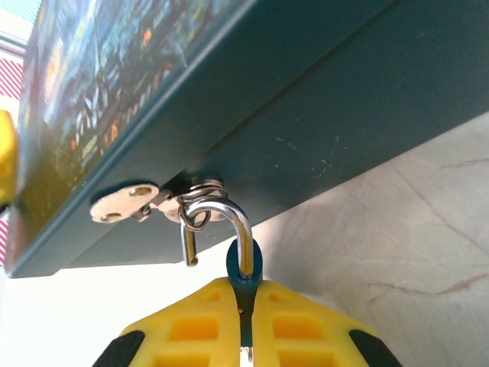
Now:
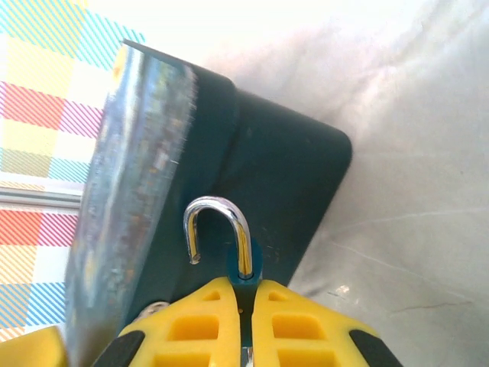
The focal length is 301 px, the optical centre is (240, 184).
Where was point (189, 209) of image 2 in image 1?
moved
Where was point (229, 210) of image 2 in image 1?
moved
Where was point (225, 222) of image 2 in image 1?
moved
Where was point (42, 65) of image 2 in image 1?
out of view
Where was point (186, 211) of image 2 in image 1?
moved
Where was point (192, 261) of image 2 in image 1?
moved
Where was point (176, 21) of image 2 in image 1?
out of view
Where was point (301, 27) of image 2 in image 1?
out of view
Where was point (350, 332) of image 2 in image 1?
on the gripper
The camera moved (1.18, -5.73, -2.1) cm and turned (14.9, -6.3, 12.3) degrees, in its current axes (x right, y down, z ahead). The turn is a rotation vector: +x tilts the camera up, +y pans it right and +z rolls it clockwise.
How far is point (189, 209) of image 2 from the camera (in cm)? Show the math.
Same point in image 1: it moved, so can't triangulate
Depth by eye ≈ 8.8 cm
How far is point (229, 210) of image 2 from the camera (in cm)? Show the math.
Same point in image 1: it moved, so can't triangulate
Depth by eye ≈ 8.2 cm
